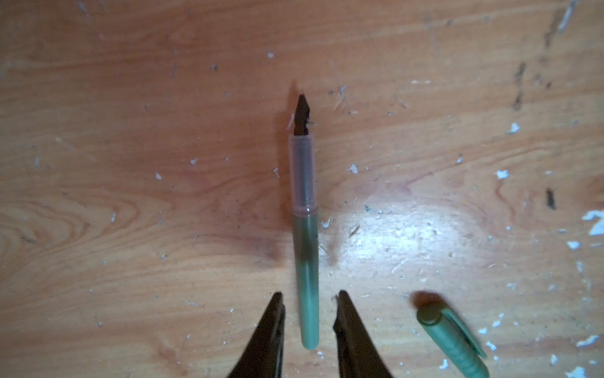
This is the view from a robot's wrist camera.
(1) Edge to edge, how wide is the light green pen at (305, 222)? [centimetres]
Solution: About 1.1 centimetres.
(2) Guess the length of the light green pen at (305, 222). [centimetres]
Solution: close to 12.2 centimetres
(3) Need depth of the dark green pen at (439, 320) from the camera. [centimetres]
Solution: Its depth is about 10.6 centimetres.
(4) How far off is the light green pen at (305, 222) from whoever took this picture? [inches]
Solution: Its depth is about 3.7 inches.
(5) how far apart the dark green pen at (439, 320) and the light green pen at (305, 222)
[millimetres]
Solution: Estimated: 84 millimetres.
